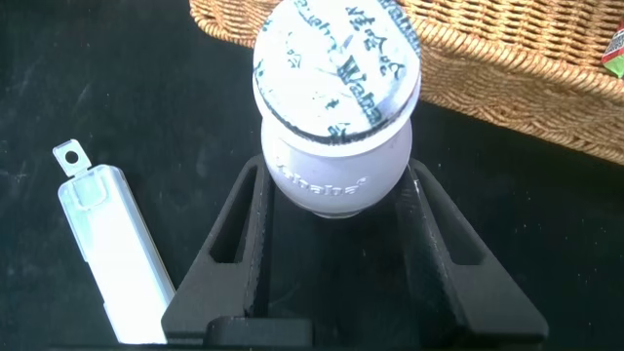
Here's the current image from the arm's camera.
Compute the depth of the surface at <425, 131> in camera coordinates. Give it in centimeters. approximately 20.0 centimetres
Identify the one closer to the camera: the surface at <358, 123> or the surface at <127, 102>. the surface at <358, 123>
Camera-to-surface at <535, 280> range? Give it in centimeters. approximately 18.8 centimetres
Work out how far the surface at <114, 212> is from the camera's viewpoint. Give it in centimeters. approximately 18.7 centimetres
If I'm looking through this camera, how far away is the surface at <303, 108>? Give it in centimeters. approximately 6.6 centimetres
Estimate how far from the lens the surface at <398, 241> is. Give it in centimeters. approximately 19.3 centimetres
